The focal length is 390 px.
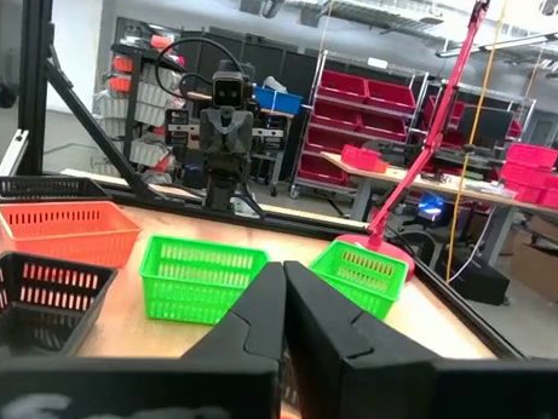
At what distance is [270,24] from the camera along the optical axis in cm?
423.3

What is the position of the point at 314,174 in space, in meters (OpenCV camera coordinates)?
(0.351, -0.358, 4.160)

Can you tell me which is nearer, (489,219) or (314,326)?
(314,326)

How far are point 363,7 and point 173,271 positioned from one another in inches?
174.52

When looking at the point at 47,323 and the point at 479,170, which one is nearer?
the point at 47,323

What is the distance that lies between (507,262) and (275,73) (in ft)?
8.97

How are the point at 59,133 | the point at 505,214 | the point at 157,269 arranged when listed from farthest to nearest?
the point at 59,133 → the point at 505,214 → the point at 157,269

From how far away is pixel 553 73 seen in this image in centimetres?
440.6

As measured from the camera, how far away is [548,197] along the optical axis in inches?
100.57

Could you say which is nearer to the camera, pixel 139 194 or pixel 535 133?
pixel 139 194

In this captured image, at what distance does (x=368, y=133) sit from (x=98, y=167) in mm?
2643

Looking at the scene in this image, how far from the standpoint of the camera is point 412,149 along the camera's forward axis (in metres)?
3.17

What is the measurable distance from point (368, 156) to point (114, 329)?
227.5 centimetres

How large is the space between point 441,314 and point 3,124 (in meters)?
4.53

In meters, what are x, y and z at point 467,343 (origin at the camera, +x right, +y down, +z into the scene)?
(0.233, 0.166, 0.512)

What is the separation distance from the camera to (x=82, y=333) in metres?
0.28

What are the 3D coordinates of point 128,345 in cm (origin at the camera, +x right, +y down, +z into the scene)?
(-13.9, 12.6, 35.2)

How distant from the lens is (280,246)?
27.12 inches

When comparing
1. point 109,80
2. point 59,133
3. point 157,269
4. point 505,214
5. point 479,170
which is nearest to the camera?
point 157,269

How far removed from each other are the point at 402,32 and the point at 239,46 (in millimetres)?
1789

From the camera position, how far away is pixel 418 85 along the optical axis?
4.33 m

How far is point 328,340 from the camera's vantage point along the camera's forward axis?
2.61 inches

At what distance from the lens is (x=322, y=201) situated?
4.30 metres
